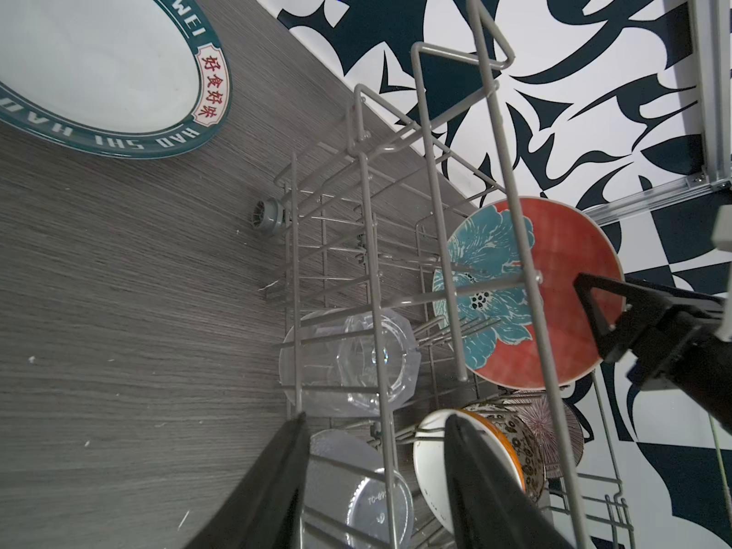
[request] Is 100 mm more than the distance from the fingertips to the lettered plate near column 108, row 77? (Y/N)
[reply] N
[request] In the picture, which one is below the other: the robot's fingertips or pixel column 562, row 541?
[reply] pixel column 562, row 541
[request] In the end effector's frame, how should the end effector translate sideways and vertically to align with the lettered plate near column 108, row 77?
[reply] left by 210 mm / up by 102 mm
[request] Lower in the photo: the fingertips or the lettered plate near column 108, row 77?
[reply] the fingertips
